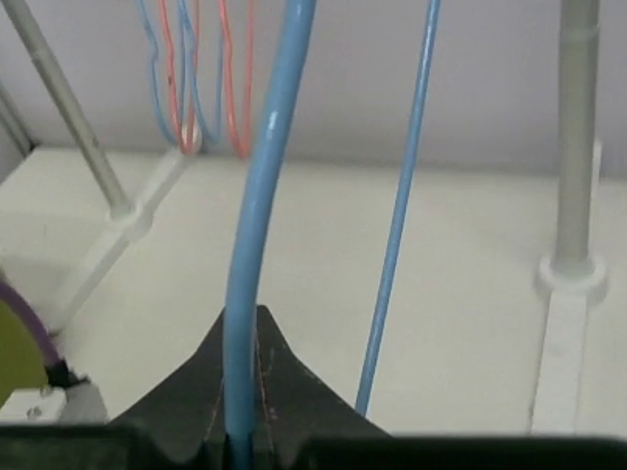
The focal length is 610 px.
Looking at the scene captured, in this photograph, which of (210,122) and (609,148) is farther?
(210,122)

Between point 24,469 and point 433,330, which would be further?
point 433,330

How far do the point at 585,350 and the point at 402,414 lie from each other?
0.16 meters

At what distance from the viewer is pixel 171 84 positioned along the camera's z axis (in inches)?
32.50

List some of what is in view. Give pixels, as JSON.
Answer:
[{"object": "blue wire", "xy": [266, 179]}]

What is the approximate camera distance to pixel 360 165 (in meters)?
0.77

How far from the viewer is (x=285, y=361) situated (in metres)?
0.10

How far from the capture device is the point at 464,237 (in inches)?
25.57

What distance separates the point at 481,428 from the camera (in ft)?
1.62

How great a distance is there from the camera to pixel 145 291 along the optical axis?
2.247ft

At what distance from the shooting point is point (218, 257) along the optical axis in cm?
70.2

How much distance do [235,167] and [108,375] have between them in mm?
342

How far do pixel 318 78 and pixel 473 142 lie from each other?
0.648ft

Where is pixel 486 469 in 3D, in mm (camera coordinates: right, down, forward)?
(9, 13, 33)

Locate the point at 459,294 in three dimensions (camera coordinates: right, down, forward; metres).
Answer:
(0.138, 0.057, 0.596)

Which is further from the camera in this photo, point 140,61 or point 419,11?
point 140,61

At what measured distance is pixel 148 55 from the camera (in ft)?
2.64

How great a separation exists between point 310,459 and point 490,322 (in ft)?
1.83
